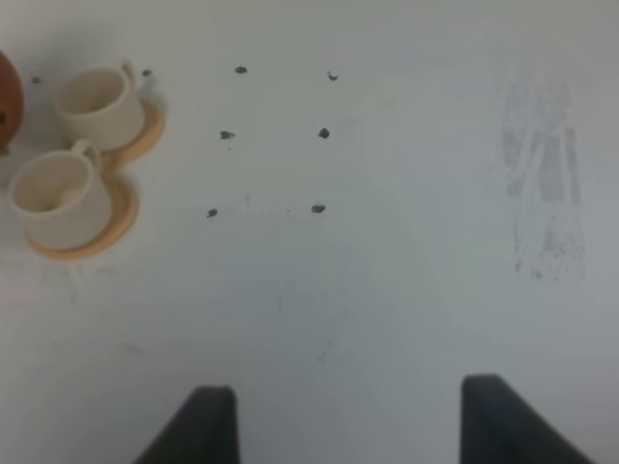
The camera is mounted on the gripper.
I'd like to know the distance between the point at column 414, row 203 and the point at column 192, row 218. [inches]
5.7 inches
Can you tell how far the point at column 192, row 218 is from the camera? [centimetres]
49.1 centimetres
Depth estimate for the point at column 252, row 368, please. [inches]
16.2 inches
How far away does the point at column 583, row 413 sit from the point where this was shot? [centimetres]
36.8 centimetres
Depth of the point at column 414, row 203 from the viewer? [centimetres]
47.1 centimetres
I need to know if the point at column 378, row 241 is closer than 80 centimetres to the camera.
Yes
